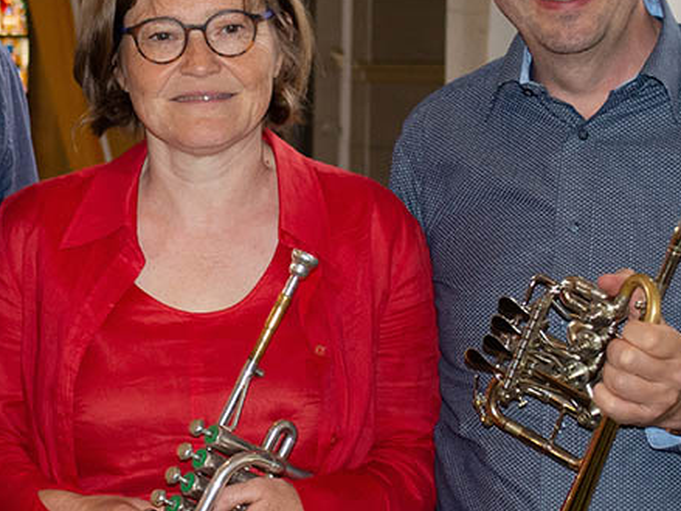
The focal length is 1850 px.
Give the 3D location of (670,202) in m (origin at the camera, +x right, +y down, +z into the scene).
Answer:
(0.40, -0.06, 2.29)

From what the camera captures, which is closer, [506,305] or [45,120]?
[506,305]

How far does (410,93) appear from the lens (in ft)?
49.7

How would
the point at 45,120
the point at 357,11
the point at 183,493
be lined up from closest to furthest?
the point at 183,493, the point at 357,11, the point at 45,120

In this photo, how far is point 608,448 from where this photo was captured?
2156mm

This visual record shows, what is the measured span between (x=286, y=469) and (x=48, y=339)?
0.36m

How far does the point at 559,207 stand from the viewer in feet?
7.56

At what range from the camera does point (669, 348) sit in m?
2.04

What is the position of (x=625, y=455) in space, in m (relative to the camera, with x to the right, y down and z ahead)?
(0.34, 0.24, 2.27)

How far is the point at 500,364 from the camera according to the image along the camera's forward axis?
7.11ft

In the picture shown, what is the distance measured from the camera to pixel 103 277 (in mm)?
2265

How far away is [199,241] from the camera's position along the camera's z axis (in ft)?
7.67

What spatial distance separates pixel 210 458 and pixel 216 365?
0.17m

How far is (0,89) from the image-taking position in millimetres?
2525

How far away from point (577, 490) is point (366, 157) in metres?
13.3

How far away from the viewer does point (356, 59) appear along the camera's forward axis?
15.5 meters

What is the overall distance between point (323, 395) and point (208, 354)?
16 cm

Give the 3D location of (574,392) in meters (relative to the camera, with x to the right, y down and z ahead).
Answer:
(0.26, 0.15, 2.11)

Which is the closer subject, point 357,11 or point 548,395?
point 548,395

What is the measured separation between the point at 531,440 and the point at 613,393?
16 cm

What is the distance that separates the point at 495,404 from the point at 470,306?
0.64 ft

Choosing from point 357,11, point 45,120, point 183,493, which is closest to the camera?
point 183,493
